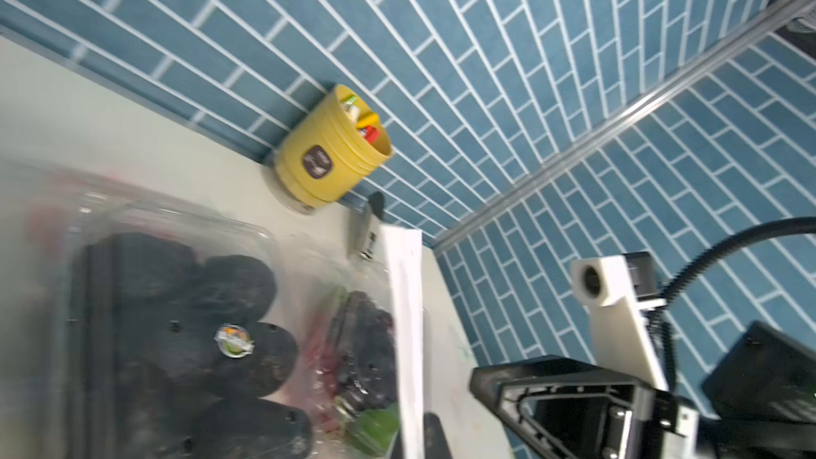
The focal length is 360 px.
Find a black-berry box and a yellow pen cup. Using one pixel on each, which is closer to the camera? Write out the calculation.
Black-berry box: at (179, 349), depth ≈ 21.5 cm
Yellow pen cup: at (331, 155), depth ≈ 48.6 cm
Depths: 21.5 < 48.6
Closer: black-berry box
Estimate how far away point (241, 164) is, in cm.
48.7
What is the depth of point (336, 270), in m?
0.537
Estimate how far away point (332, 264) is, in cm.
53.5
